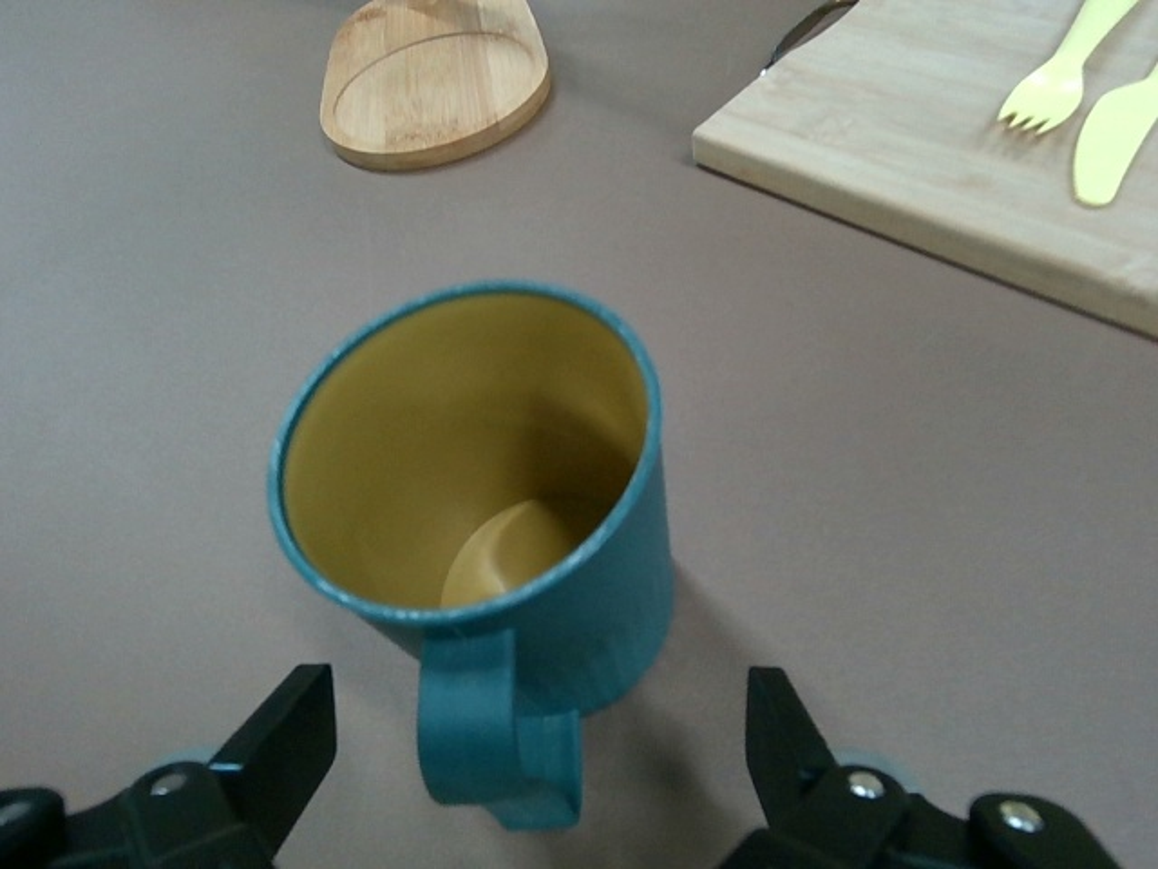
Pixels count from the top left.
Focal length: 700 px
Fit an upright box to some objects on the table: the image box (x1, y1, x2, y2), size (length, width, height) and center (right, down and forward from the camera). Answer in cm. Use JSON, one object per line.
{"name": "blue mug", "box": [268, 282, 673, 829], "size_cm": [9.4, 7.9, 9.7], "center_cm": [-2.0, 3.3, 17.7]}

